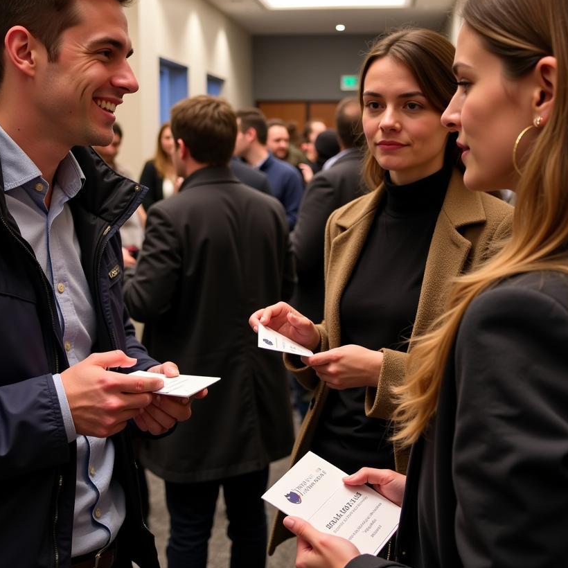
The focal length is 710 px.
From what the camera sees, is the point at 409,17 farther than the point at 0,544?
Yes

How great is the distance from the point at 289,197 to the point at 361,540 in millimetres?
4263

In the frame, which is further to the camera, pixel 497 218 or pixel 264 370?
pixel 264 370

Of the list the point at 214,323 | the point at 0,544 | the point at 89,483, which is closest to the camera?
the point at 0,544

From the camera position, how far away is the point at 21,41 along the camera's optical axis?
143 cm

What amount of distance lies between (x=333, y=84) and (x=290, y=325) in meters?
14.3

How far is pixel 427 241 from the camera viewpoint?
176cm

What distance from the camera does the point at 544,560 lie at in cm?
77

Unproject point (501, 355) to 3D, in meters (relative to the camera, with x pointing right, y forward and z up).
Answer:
(0.24, 0.79, -0.08)

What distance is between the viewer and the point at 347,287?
1821 mm

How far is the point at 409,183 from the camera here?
1.82 meters

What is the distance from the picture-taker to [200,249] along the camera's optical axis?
260 centimetres

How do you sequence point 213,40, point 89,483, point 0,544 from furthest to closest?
point 213,40, point 89,483, point 0,544

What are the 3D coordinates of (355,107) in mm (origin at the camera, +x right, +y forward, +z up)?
(408, 4023, 1008)

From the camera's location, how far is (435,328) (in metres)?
1.67

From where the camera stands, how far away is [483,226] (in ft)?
5.56

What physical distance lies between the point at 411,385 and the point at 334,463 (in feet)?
2.80

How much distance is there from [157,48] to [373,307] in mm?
8034

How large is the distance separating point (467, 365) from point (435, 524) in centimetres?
27

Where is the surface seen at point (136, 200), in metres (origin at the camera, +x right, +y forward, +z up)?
(-0.34, 1.64, 0.19)

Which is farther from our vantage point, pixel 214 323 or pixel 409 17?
pixel 409 17

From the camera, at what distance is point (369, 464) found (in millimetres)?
1735

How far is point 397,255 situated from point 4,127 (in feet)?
3.15
